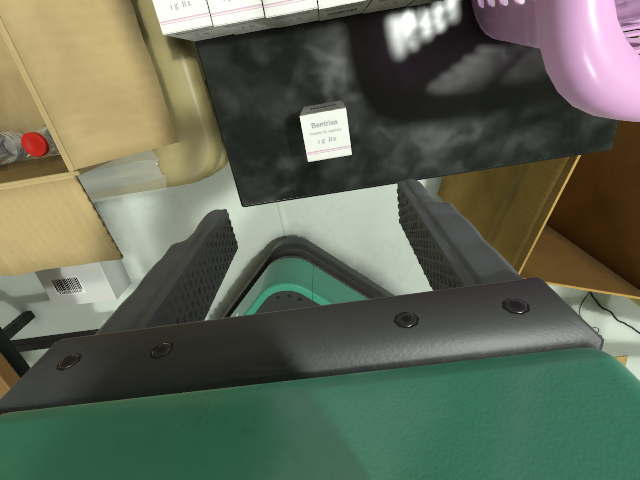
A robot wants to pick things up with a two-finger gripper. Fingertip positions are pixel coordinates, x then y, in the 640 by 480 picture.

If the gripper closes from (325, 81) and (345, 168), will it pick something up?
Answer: Yes

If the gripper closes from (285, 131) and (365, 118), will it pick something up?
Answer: Yes

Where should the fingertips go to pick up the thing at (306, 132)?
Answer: [[292, 135], [359, 123]]

